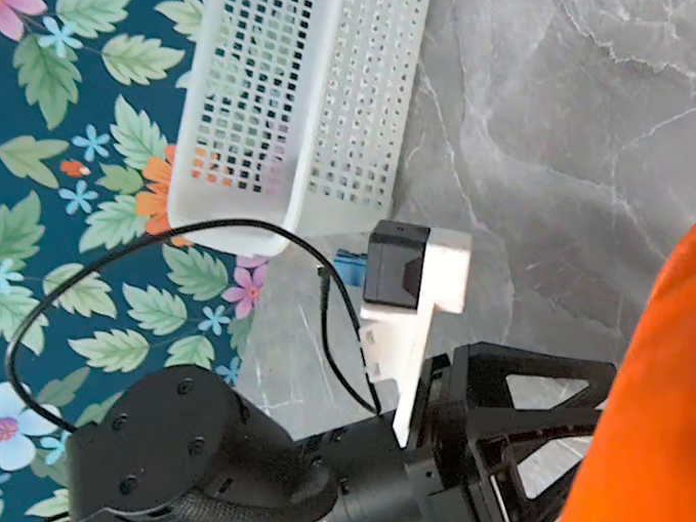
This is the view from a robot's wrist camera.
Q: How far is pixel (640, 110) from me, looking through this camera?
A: Close to 401 mm.
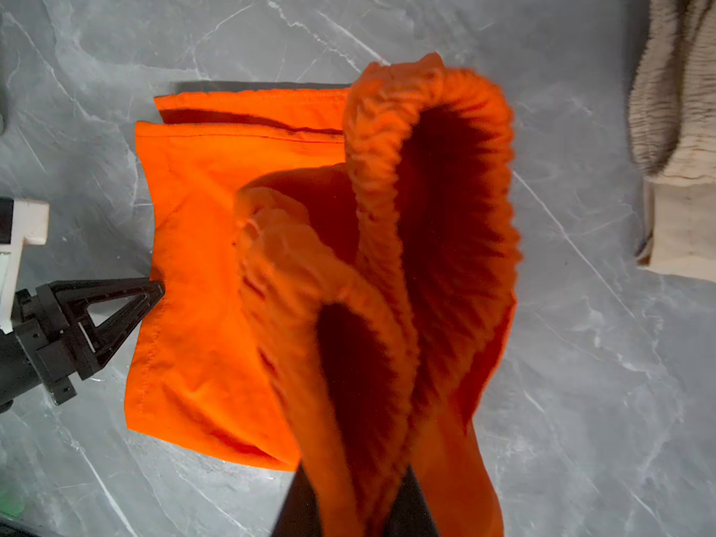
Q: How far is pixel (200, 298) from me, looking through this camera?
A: Close to 334 mm.
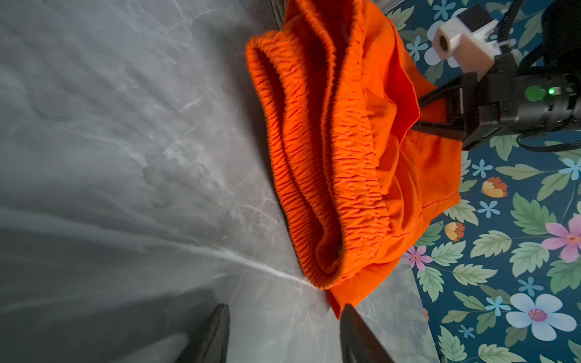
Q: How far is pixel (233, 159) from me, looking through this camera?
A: Close to 126 mm.
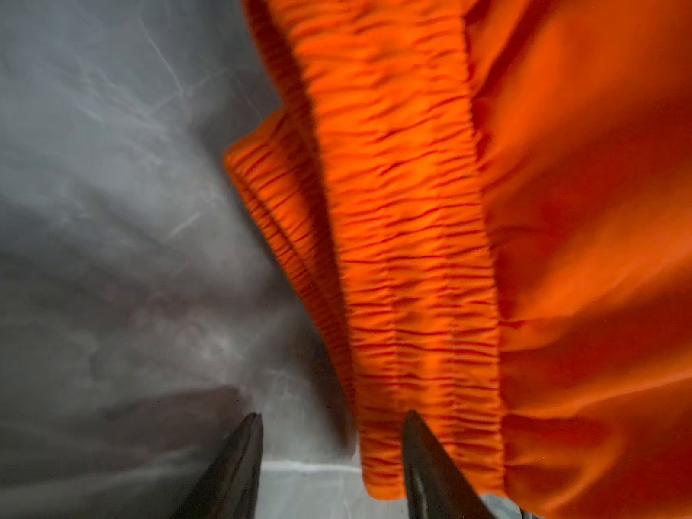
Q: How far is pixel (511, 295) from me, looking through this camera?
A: Close to 82 mm.
